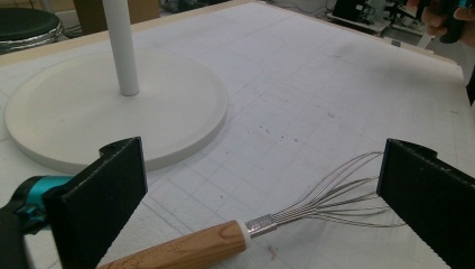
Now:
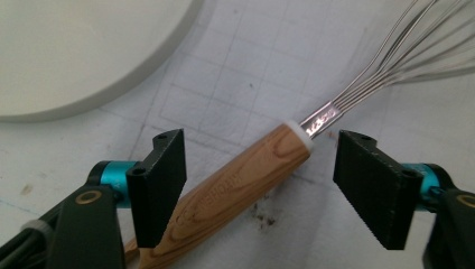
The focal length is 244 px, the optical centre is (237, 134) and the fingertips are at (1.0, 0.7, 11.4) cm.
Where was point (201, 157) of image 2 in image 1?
[164, 233]
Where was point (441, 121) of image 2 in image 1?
[362, 266]
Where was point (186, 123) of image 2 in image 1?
[165, 206]
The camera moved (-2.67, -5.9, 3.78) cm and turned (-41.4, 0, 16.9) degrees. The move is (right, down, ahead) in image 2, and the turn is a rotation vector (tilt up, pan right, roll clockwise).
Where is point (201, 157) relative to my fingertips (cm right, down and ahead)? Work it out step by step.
Match in image 1: (164, 233)
Lens distortion: small
With the camera's turn undone = (164, 233) rotated by (41.4, 0, -16.9) degrees = (172, 68)
Shift in y = 68 - 157 = -89 px
Pixels from centre = 68 - 134 = -66 px
Depth = (focal length * move down - pixels from centre * move ahead) / shift = (244 * (-5.9) - (-66) * 3.78) / (-89) = (-1439.6 - (-249.48)) / (-89) = -1190.12 / (-89) = 13.4 cm
Right of the camera = (x - centre x) * depth / focal length = (201 - 237) * 13.4 / 244 = -2.0 cm
Down from the camera = (y - centre y) * depth / focal length = (157 - 134) * 13.4 / 244 = 1.3 cm
Offset = (right, down, depth) - fingertips = (-2.0, 1.3, 13.4) - (1.0, 0.7, 11.4) = (-3.0, 0.6, 2.0) cm
If I closed now, would that point be between the fingertips? no
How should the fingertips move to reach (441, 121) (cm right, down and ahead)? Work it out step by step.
Match in image 1: (362, 266)
Lens distortion: small
With the camera's turn undone = (362, 266) rotated by (41.4, 0, -16.9) degrees = (361, 41)
Shift in x = 361 - 441 = -80 px
Pixels from centre = 361 - 237 = 124 px
Depth = (focal length * move right - pixels from centre * move ahead) / shift = (244 * (-2.67) - 124 * 3.78) / (-80) = (-651.48 - 468.72) / (-80) = -1120.2 / (-80) = 14.0 cm
Right of the camera: about 11.9 cm
Down from the camera: about -0.8 cm
Offset = (right, down, depth) - fingertips = (11.9, -0.8, 14.0) - (1.0, 0.7, 11.4) = (10.9, -1.5, 2.6) cm
If I closed now, would that point be between the fingertips? no
